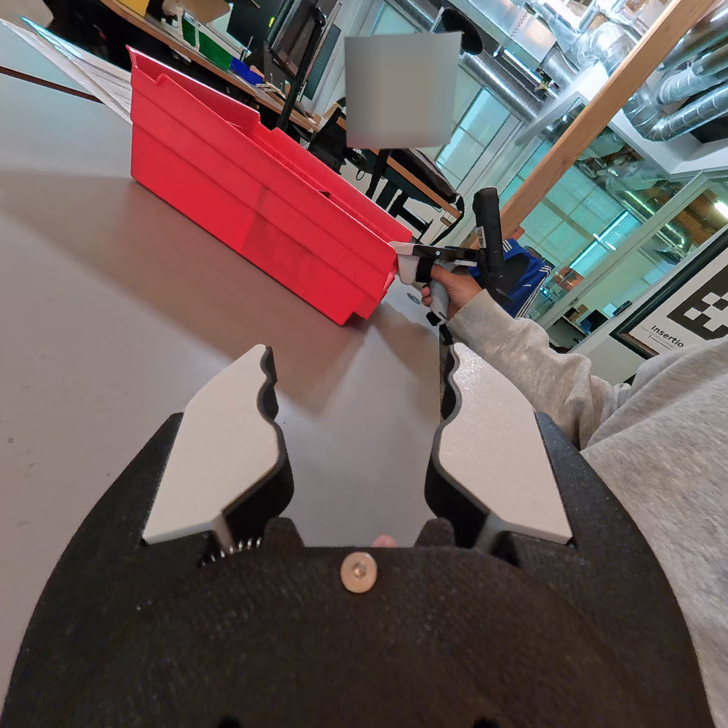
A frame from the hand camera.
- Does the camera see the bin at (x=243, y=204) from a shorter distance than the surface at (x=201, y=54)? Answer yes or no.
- yes
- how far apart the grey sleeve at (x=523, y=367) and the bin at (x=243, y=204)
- roughly 395 mm
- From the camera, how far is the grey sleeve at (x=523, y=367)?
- roughly 425 mm
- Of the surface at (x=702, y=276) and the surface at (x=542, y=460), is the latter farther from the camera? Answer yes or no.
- no
